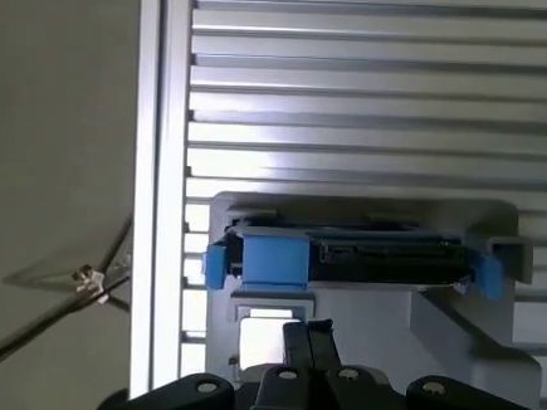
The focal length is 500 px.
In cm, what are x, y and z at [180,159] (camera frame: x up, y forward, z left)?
(3.3, 35.3, 6.6)

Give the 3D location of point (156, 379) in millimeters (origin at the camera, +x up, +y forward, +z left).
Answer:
(-125, 359, 84)

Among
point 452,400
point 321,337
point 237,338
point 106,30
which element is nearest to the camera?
point 452,400

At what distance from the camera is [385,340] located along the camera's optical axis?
353 mm

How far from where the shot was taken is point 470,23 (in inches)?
13.60

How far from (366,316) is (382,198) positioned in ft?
0.28

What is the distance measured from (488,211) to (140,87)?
262 millimetres

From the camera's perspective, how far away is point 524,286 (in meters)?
0.36

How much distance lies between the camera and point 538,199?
13.90 inches

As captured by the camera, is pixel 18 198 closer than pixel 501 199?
No

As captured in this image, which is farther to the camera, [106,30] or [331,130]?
[106,30]

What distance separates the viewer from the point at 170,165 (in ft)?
1.16

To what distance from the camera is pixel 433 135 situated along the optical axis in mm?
351

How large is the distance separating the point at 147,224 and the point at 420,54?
0.23 metres

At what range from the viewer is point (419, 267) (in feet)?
0.66

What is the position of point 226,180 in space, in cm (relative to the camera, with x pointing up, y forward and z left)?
(1.7, 35.4, 3.3)

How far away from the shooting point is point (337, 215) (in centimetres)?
35.3

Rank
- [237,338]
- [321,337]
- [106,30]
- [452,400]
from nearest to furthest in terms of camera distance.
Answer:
[452,400] < [321,337] < [237,338] < [106,30]

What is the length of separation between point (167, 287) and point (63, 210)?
2.931 feet

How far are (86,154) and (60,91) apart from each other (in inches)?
6.20

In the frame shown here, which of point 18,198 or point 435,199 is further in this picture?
point 18,198

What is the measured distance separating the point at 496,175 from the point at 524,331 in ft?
0.38

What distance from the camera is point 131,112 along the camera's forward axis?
1145 mm
